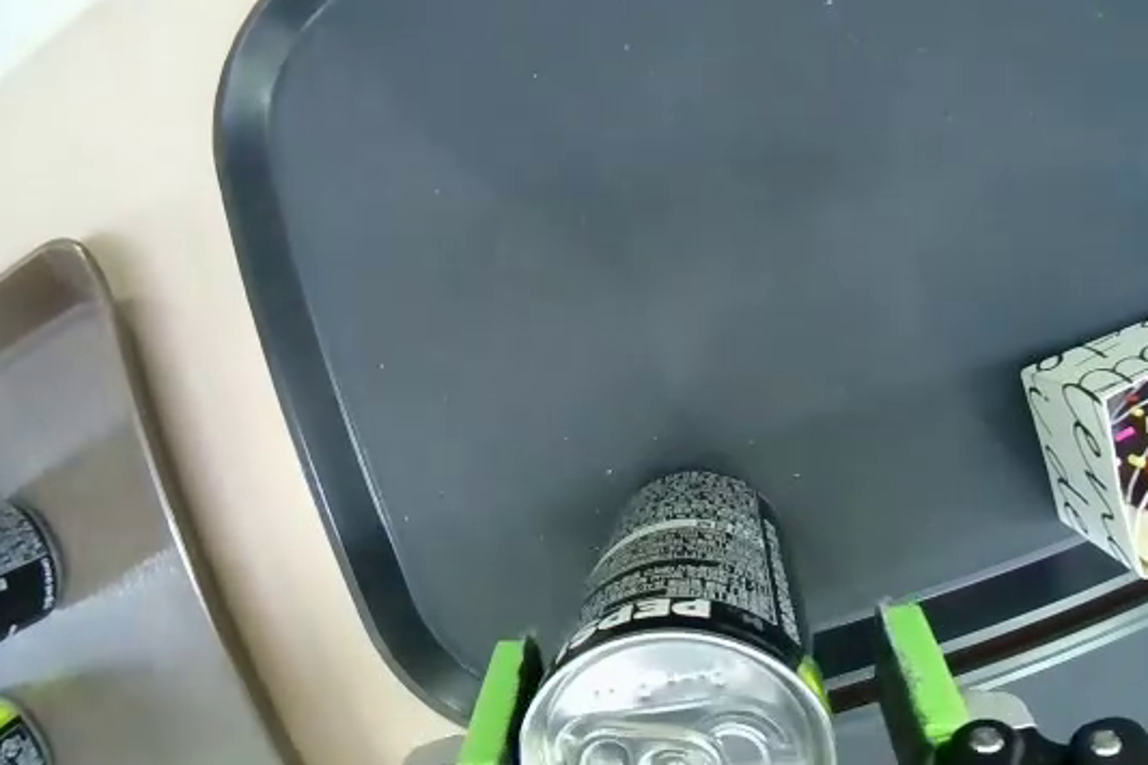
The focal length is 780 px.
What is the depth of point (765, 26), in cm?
20.1
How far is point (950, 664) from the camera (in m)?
0.23
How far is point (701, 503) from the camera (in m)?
0.18
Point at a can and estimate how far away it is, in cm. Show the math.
Location: (675, 738)
Endpoints: (523, 727), (805, 649)
Span in pixels = √((805 − 523)² + (727 − 649)²) = 293 px
Real span ≈ 4.6 cm
Distance = focal length × real span / span in pixels = 780 × 4.6 / 293 = 12.2 cm
